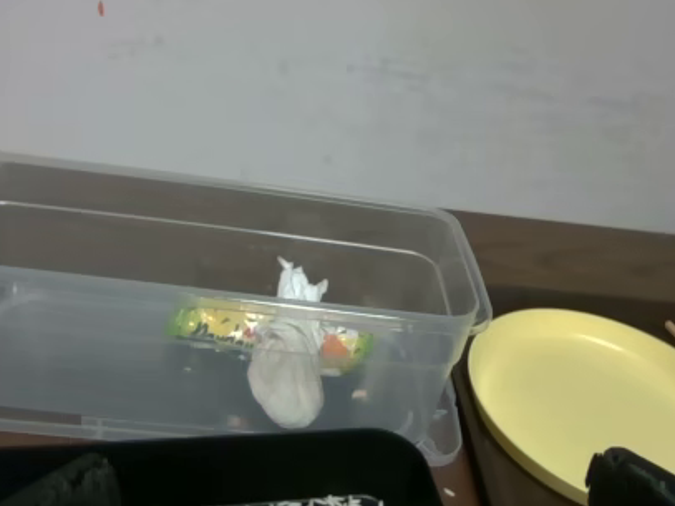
The remaining forward travel before the fingers are even with the plate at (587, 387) is twenty-four centimetres.
For the fingers to line up with the plate, the hand should shift seventeen centimetres right.
